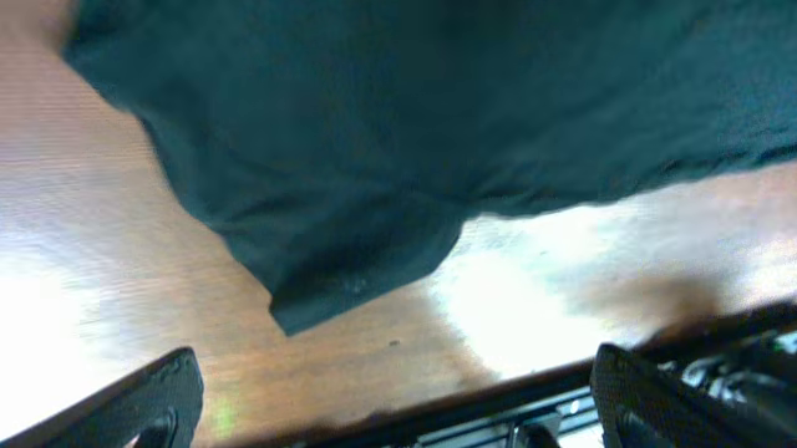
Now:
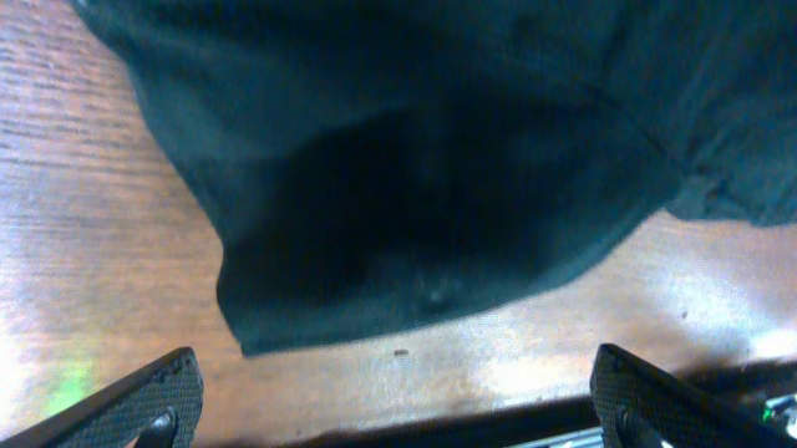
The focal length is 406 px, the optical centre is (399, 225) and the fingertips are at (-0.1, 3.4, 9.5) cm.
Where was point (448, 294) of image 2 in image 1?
[361, 287]
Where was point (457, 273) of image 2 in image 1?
[361, 276]
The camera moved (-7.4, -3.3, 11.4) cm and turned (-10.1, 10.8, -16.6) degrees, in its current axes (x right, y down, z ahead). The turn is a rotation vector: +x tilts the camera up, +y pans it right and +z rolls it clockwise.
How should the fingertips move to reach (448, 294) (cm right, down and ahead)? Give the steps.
Match in image 1: (361, 287)
Lens distortion: small
With the camera's turn undone = (361, 287) rotated by (10.1, -10.8, 16.6) degrees = (277, 192)
Shift in x = 277 - 448 = -171 px
Pixels from centre = 277 - 399 = -122 px
Depth = (focal length · move right - pixels from centre · move ahead) / shift = (406 · (-7.4) - (-122) · 11.4) / (-171) = (-3004.4 - (-1390.8)) / (-171) = -1613.6 / (-171) = 9.4 cm
Right of the camera = (x - centre x) · depth / focal length = (448 - 399) · 9.4 / 406 = 1.1 cm
Down from the camera = (y - centre y) · depth / focal length = (294 - 225) · 9.4 / 406 = 1.6 cm
From the fingertips = (right, down, depth) - fingertips = (1.1, 1.6, 9.4) - (-0.1, 3.4, 9.5) = (1.2, -1.8, -0.1) cm
If I closed now, would that point be between the fingertips? maybe
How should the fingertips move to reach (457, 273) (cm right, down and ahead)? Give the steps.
Match in image 1: (361, 276)
Lens distortion: small
With the camera's turn undone = (361, 276) rotated by (10.1, -10.8, 16.6) degrees = (280, 181)
Shift in x = 280 - 457 = -177 px
Pixels from centre = 280 - 399 = -119 px
Depth = (focal length · move right - pixels from centre · move ahead) / shift = (406 · (-7.4) - (-119) · 11.4) / (-177) = (-3004.4 - (-1356.6)) / (-177) = -1647.8 / (-177) = 9.3 cm
Right of the camera = (x - centre x) · depth / focal length = (457 - 399) · 9.3 / 406 = 1.3 cm
Down from the camera = (y - centre y) · depth / focal length = (273 - 225) · 9.3 / 406 = 1.1 cm
From the fingertips = (right, down, depth) - fingertips = (1.3, 1.1, 9.3) - (-0.1, 3.4, 9.5) = (1.4, -2.3, -0.2) cm
If I closed now, would that point be between the fingertips? no
